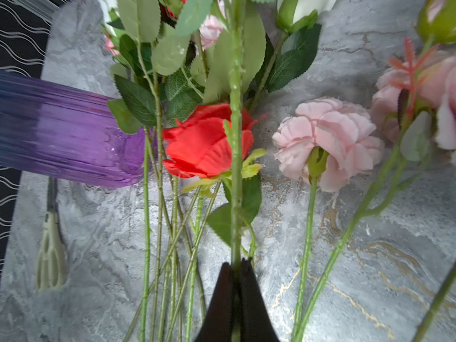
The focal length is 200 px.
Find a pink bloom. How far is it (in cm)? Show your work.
Position in the image: (329, 124)
Endpoints: (301, 104), (348, 182)
Size in the image = sqrt((348 - 301)^2 + (182 - 104)^2) = 91 px
True size: about 6.4 cm
Distance = focal length * true size / size in the image = 200 * 6.4 / 91 = 14.1 cm
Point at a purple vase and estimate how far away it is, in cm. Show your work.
Position in the image: (39, 126)
Endpoints: (40, 173), (60, 85)
Size in the image = sqrt((60 - 40)^2 + (173 - 85)^2) = 90 px
True size: about 8.1 cm
Distance = focal length * true size / size in the image = 200 * 8.1 / 90 = 18.0 cm
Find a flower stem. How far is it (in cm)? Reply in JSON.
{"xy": [315, 180], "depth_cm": 16.2}
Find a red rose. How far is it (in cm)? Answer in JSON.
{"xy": [198, 149], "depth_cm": 14.4}
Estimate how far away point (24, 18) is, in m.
0.49
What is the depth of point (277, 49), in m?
0.20
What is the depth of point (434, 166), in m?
0.15
